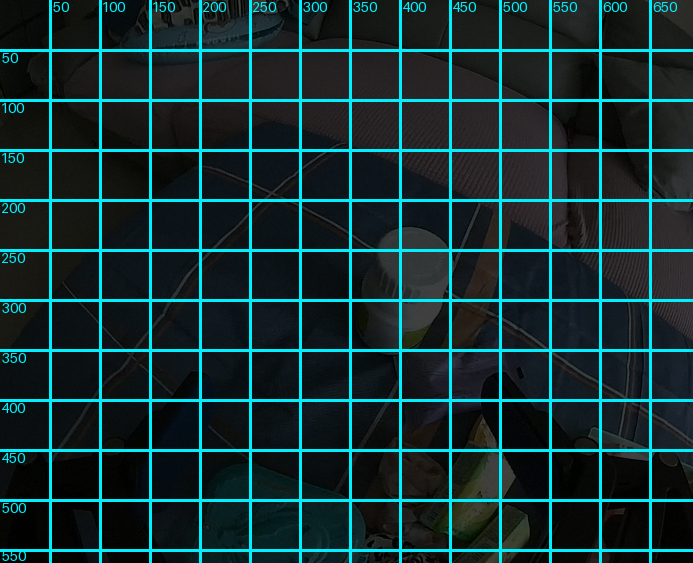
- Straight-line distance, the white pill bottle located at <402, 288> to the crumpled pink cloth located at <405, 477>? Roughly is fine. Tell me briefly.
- ~0.12 m
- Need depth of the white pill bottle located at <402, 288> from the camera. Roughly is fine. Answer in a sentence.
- It's roughly 0.20 m from the lens.
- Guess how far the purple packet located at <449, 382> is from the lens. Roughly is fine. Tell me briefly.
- Somewhere near 0.24 m.
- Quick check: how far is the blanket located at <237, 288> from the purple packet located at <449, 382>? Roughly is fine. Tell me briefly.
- 0.19 m or so.
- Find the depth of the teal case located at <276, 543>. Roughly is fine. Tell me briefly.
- Maybe 0.12 m.
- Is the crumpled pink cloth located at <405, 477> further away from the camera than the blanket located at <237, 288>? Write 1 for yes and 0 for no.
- 0
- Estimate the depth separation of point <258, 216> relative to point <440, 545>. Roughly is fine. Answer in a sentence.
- It's 0.16 m farther away.
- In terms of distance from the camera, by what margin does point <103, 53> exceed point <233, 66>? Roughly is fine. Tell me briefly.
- Close to 0.11 m.
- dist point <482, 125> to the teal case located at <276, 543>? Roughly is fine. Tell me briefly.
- About 0.62 m apart.
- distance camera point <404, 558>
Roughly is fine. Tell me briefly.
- About 0.15 m.
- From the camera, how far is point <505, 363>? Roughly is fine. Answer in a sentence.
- Point <505, 363> sits about 0.25 m away.
